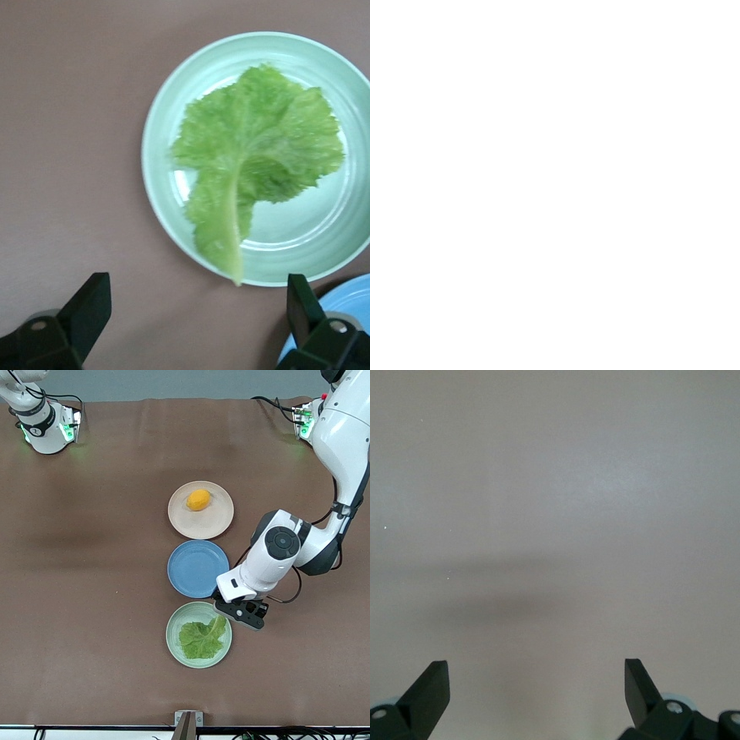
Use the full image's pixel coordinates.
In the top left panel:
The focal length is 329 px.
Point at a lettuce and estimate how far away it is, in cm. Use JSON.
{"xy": [254, 145], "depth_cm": 25.2}
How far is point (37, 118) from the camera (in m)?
0.267
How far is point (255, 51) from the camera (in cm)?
26.8
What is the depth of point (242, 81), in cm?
26.5
